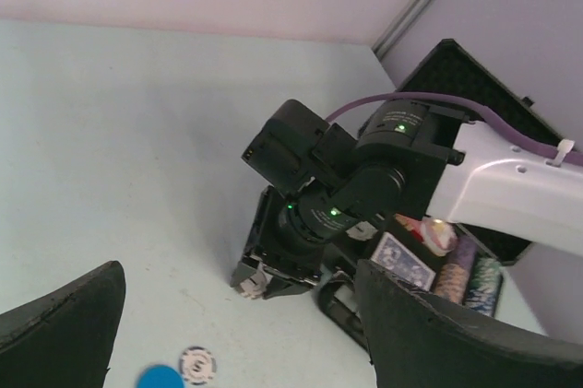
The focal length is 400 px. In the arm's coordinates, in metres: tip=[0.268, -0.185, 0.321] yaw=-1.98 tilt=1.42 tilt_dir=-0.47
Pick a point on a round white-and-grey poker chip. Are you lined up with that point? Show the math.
Round white-and-grey poker chip: at (196, 361)
Spot straight below the gripper: (121, 385)
Offset right in the picture ≈ 0.075 m
Offset up in the picture ≈ 0.028 m
Picture right, in the arm's axes = (cos(yaw), sin(yaw)) = (cos(-1.98), sin(-1.98)) = (-0.398, -0.917)
Picture up, in the arm's axes = (-sin(yaw), cos(yaw)) = (0.917, -0.398)
Move = offset right × picture right + offset up × picture up = 0.075 × (-0.398, -0.917) + 0.028 × (0.917, -0.398) = (-0.004, -0.080) m
Goal = tip + move = (0.268, -0.185) + (-0.004, -0.080) = (0.264, -0.265) m
Distance to move = √((-0.004)² + (-0.080)²) = 0.080 m
Lined up (within 0.02 m)? 0.080 ≥ 0.02, so no
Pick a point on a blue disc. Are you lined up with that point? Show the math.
Blue disc: at (160, 382)
Spot straight below the gripper: (121, 385)
Offset right in the picture ≈ 0.039 m
Offset up in the picture ≈ 0.004 m
Picture right, in the arm's axes = (cos(yaw), sin(yaw)) = (cos(-1.98), sin(-1.98)) = (-0.398, -0.917)
Picture up, in the arm's axes = (-sin(yaw), cos(yaw)) = (0.917, -0.398)
Move = offset right × picture right + offset up × picture up = 0.039 × (-0.398, -0.917) + 0.004 × (0.917, -0.398) = (-0.012, -0.037) m
Goal = tip + move = (0.268, -0.185) + (-0.012, -0.037) = (0.256, -0.222) m
Distance to move = √((-0.012)² + (-0.037)²) = 0.039 m
Lined up (within 0.02 m)? 0.039 ≥ 0.02, so no
